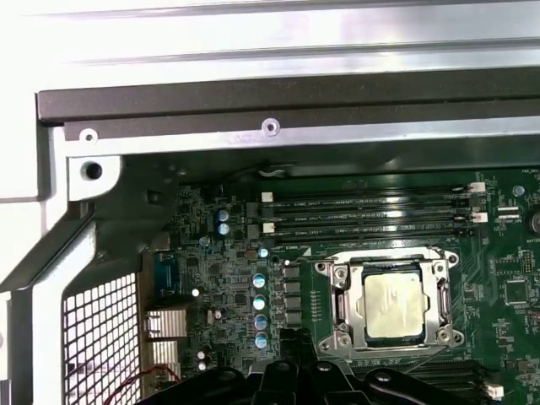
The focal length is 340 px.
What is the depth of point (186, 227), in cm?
23.8
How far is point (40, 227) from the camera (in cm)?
9.1
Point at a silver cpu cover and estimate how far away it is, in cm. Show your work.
Pixel: (391, 293)
Endpoints: (332, 306), (449, 299)
Size in the image = sqrt((449 - 332)^2 + (306 - 299)^2) = 117 px
Physical size: about 8.1 cm
Depth = focal length * physical size / size in the image = 340 * 8.1 / 117 = 23.5 cm
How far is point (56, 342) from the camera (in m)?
0.11
